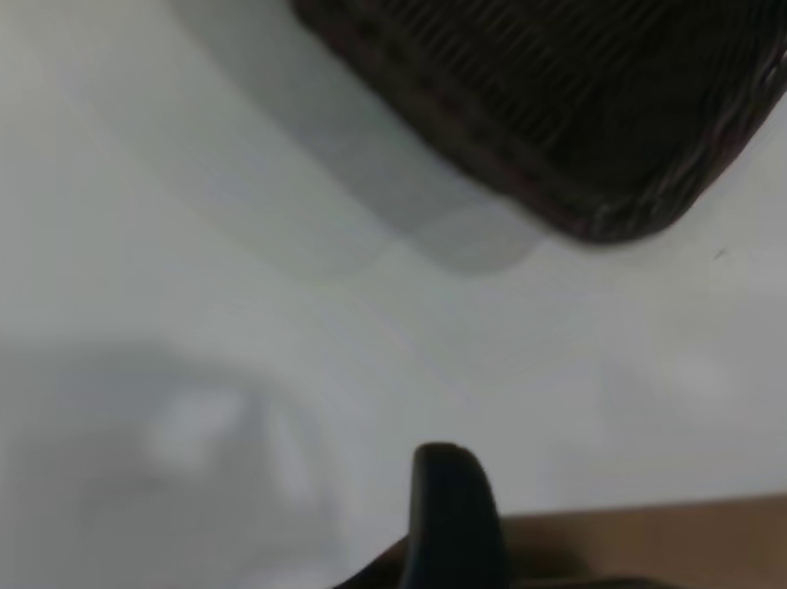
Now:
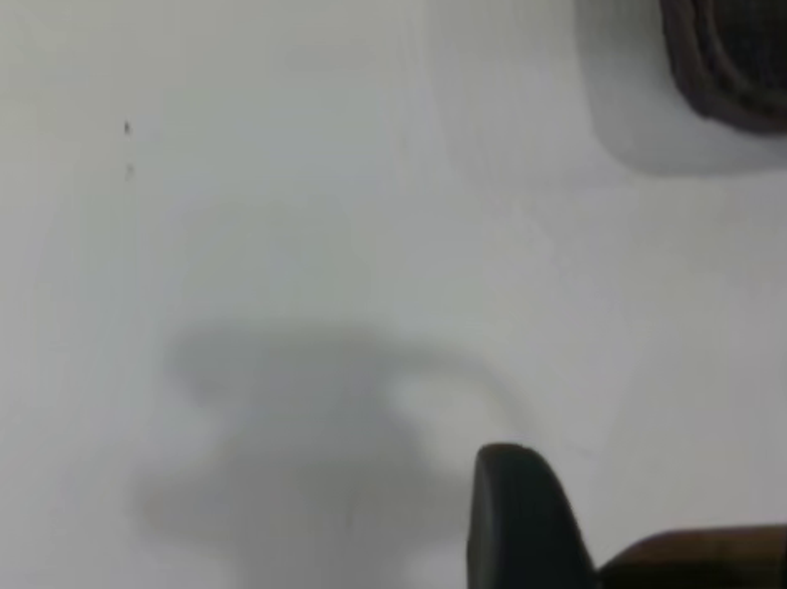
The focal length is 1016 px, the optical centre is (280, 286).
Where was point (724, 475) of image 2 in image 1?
[501, 450]
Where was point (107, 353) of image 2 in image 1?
out of view
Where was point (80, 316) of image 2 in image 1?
out of view
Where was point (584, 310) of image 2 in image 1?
[364, 267]
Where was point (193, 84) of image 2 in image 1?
out of view
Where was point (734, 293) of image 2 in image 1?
[517, 255]
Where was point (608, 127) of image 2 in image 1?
hidden
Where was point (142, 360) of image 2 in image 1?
out of view
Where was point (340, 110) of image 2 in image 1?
[95, 20]
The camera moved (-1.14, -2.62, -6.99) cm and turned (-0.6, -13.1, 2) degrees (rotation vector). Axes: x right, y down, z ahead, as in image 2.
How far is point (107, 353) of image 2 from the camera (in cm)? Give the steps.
Match in image 1: out of view, so can't triangulate
Depth by eye ≈ 48.2 cm
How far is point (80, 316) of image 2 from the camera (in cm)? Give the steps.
Match in image 1: out of view, so can't triangulate
Depth by eye ≈ 48.5 cm
